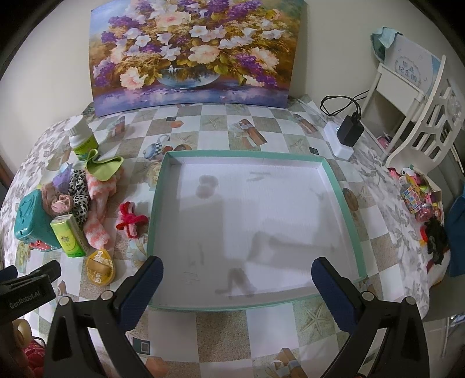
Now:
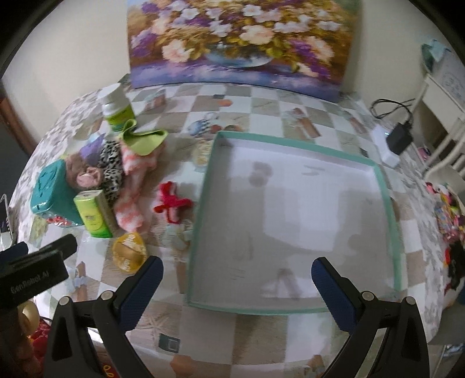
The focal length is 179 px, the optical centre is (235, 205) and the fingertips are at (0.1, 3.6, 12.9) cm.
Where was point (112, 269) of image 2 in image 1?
[87, 284]
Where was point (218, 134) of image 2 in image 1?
[167, 155]
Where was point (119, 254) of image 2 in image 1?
[91, 269]
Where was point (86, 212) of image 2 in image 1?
[61, 234]
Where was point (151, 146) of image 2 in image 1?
[110, 173]
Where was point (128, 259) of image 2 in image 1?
[99, 272]
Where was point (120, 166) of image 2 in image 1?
[86, 192]
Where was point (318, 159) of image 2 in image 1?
[263, 165]
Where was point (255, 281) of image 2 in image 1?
[208, 282]
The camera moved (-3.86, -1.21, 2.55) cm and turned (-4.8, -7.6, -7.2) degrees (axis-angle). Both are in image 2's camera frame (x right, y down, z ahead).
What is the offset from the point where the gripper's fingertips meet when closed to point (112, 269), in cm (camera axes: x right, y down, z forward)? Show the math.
In image 1: (87, 284)
Lens distortion: too large to triangulate
Depth by eye ~ 18.4 cm
Right of the camera ~ -16.3 cm
Down from the camera ~ 8.6 cm
Offset = (right, down, depth) - fingertips = (-16.3, 8.6, 18.4) - (0.1, 3.6, 12.9) = (-16.4, 5.0, 5.5) cm
Would the fingertips close on that exact spot? no
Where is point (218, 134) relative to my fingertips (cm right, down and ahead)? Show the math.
In image 1: (167, 155)
Lens distortion: too large to triangulate
Depth by eye ~ 25.0 cm
Right of the camera ~ -2.4 cm
Down from the camera ~ -10.4 cm
Offset = (right, down, depth) - fingertips = (-2.4, -10.4, 25.0) - (0.1, 3.6, 12.9) = (-2.5, -14.0, 12.1) cm
Would the fingertips close on that exact spot? no
